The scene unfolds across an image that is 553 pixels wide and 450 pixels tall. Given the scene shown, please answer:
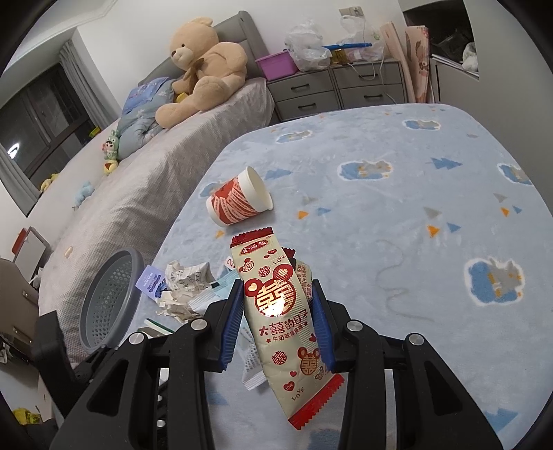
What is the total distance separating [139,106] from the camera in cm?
123.1

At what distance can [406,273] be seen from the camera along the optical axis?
0.180m

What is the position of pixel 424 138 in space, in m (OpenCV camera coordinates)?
(0.275, -0.173, 0.296)

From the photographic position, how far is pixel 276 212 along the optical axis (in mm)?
309

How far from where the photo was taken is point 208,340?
0.071 meters

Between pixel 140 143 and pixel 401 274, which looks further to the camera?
pixel 140 143

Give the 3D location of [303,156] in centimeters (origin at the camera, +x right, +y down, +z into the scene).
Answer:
(5.0, -14.3, 38.6)

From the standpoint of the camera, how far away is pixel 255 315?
0.335 ft

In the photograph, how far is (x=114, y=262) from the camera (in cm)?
41.9

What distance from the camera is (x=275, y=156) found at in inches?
16.67

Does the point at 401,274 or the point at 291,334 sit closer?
the point at 291,334

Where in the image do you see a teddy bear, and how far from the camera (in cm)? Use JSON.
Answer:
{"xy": [204, 66], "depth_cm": 108.7}

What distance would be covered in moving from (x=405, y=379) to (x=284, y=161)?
395 mm

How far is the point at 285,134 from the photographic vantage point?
48.6 centimetres

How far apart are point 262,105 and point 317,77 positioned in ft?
1.391

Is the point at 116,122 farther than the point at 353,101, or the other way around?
the point at 116,122

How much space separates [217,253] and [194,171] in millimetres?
581

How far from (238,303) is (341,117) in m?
0.502
